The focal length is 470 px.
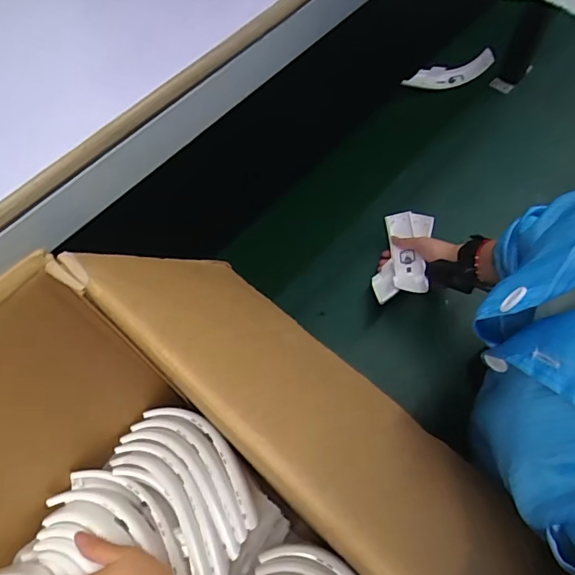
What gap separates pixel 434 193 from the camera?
0.868 m

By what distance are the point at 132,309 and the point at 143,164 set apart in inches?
5.21

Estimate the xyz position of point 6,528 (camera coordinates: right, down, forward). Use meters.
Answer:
(-0.279, 0.239, 0.468)

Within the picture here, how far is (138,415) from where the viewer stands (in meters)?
0.538

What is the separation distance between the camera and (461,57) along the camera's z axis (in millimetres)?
978

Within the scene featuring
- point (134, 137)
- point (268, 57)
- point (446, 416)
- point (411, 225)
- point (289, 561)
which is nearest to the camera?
point (134, 137)

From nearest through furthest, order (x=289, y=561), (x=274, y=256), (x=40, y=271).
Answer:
(x=40, y=271) → (x=289, y=561) → (x=274, y=256)

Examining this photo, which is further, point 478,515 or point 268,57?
point 268,57

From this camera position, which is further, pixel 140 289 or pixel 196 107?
pixel 196 107

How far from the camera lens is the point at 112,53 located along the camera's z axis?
1.489ft

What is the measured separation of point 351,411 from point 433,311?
471mm

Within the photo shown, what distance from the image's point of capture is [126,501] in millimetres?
488

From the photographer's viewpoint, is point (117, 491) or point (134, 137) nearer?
point (134, 137)

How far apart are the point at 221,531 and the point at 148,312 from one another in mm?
281

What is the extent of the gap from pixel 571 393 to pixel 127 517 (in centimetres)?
41.9

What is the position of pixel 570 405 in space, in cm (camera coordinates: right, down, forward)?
(14.3, 5.9, 23.9)

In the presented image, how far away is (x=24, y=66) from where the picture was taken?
0.451 meters

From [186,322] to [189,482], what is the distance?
9.96 inches

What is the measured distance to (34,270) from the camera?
29.6 cm

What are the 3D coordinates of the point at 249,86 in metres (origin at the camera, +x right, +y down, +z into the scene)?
(-0.032, -0.172, 0.402)

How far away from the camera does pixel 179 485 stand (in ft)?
1.584

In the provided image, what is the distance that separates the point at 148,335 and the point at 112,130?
14.7 cm

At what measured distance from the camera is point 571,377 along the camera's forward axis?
0.804ft
